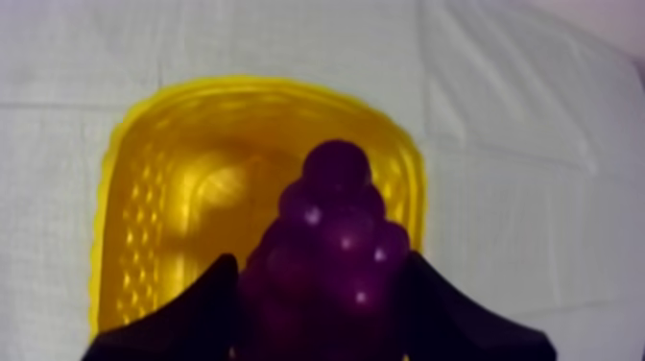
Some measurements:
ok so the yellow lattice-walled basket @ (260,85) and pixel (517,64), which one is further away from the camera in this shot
pixel (517,64)
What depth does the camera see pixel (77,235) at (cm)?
25.6
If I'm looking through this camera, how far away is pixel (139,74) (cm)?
28.4
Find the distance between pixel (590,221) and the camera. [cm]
38.7
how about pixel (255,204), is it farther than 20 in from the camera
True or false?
False.
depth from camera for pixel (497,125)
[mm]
364
